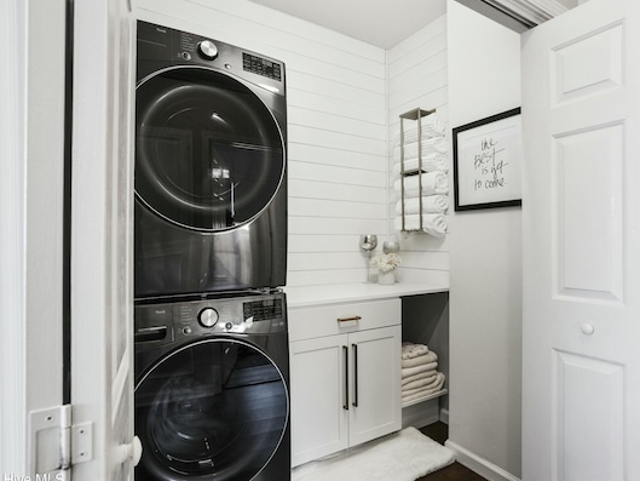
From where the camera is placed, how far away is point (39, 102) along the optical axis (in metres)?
0.47

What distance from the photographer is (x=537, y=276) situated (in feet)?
4.89

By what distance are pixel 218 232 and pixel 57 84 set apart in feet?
3.50

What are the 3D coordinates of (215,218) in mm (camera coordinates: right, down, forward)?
(-408, -85, 1540)

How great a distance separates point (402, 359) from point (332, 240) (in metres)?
0.92

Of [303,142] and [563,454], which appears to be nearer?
[563,454]

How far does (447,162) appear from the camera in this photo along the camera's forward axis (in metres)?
2.34

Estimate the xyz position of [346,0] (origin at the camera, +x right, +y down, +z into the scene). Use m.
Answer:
(0.17, -1.49, 2.38)

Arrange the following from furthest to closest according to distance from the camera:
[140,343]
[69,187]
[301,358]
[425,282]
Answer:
[425,282]
[301,358]
[140,343]
[69,187]

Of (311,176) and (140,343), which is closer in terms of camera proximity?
(140,343)

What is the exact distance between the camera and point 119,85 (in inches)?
27.3

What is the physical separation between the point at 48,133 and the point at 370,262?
2.44 meters

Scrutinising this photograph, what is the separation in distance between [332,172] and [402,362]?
1353mm

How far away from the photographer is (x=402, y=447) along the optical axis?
86.7 inches

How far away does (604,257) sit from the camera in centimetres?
128

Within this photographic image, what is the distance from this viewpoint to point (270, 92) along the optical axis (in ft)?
5.48

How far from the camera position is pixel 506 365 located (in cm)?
189

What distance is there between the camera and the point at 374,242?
109 inches

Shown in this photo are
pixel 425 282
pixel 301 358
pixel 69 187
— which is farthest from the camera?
pixel 425 282

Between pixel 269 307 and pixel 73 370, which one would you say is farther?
pixel 269 307

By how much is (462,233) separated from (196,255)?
145cm

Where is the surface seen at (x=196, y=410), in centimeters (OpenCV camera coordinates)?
(-47, 65, 149)

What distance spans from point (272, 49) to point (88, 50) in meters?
2.23
